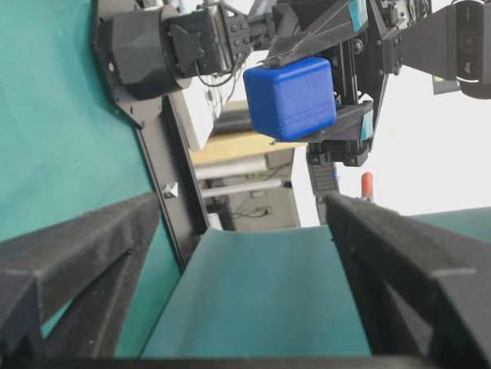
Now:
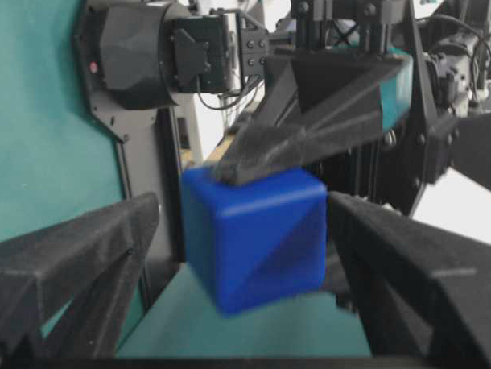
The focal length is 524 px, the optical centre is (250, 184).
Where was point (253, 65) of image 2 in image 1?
[239, 45]
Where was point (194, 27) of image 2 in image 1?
[186, 21]
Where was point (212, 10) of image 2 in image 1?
[198, 5]
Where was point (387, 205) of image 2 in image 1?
[365, 94]
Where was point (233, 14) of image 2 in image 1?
[215, 7]
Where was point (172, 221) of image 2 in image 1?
[187, 198]
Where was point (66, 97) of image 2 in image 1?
[93, 93]
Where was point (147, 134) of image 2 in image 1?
[159, 120]
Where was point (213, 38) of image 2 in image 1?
[203, 28]
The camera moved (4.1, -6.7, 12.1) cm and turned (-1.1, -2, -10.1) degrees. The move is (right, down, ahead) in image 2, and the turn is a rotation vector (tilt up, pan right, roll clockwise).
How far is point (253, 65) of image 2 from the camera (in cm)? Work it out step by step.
In image 1: (239, 45)
Lens distortion: small
Without the rotation = (239, 45) rotated by (1.1, 2, 10.1) degrees = (283, 36)
Shift in x = 283 - 253 = 30 px
Pixels from centre = 283 - 250 = 33 px
Depth = (focal length * move right - pixels from centre * move ahead) / shift = (524 * 4.1 - 33 * 12.1) / 30 = (2148.4 - 399.3) / 30 = 1749.1 / 30 = 58.3 cm
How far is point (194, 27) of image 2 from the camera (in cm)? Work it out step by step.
In image 1: (186, 21)
Lens distortion: small
Without the rotation = (186, 21) rotated by (1.1, 2, 10.1) degrees = (235, 3)
Shift in x = 235 - 194 = 41 px
Pixels from centre = 235 - 250 = -15 px
Depth = (focal length * move right - pixels from centre * move ahead) / shift = (524 * 4.1 - (-15) * 12.1) / 41 = (2148.4 - (-181.5)) / 41 = 2329.9 / 41 = 56.8 cm
